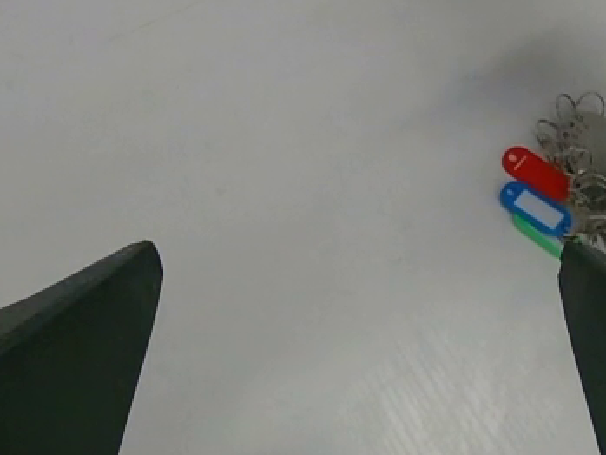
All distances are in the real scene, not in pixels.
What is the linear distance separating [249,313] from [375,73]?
0.18 metres

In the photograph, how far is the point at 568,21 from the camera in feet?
1.55

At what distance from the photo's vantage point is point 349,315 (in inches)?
16.00

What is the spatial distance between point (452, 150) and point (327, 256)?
0.11 meters

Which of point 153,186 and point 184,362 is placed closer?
point 184,362

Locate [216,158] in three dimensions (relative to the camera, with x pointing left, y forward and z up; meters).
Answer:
(0.055, 0.441, 0.044)

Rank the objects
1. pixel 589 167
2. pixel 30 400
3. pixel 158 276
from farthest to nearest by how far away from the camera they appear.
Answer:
pixel 589 167 → pixel 158 276 → pixel 30 400

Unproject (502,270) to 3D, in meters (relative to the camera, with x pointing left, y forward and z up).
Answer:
(-0.123, 0.414, -0.026)

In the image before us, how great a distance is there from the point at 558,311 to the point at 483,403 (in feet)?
0.24

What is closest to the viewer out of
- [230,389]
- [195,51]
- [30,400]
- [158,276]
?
[30,400]

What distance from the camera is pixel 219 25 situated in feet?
1.55

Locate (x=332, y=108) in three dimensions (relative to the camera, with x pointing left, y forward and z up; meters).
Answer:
(-0.020, 0.451, 0.080)

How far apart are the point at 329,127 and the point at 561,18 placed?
0.637ft

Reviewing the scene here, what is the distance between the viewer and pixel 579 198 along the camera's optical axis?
1.385ft

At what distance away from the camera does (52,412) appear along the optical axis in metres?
0.11

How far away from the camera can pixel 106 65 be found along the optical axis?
18.26 inches

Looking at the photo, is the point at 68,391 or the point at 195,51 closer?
the point at 68,391

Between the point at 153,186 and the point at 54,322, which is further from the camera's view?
the point at 153,186

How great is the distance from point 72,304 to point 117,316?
19 mm

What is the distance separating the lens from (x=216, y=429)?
387 millimetres

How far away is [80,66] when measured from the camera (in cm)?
46.3

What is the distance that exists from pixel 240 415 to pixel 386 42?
26.3cm

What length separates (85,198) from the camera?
0.43 meters
